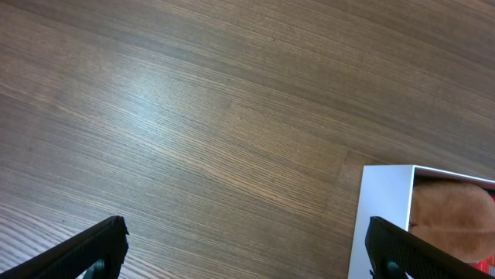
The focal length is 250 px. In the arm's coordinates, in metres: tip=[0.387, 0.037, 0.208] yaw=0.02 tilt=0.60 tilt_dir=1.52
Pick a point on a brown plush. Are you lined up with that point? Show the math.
Brown plush: pixel (452, 210)
Spot straight below the gripper: (237, 191)
Gap right in the image ≈ 0.213 m
Gap up in the image ≈ -0.012 m
Image right, in the arm's axes = (cos(yaw), sin(yaw)) = (cos(0.02), sin(0.02)) = (1.000, 0.020)
Image up, in the arm's axes = (-sin(yaw), cos(yaw)) = (-0.020, 1.000)
Move = gap right * image right + gap up * image up = 0.213 * (1.000, 0.020) + (-0.012) * (-0.020, 1.000) = (0.213, -0.008) m
Goal = tip + move = (0.387, 0.037) + (0.213, -0.008) = (0.600, 0.029) m
Length of the move = sqrt(0.213^2 + (-0.008)^2) = 0.213 m
Lined up (within 0.02 m)? 0.213 >= 0.02, so no
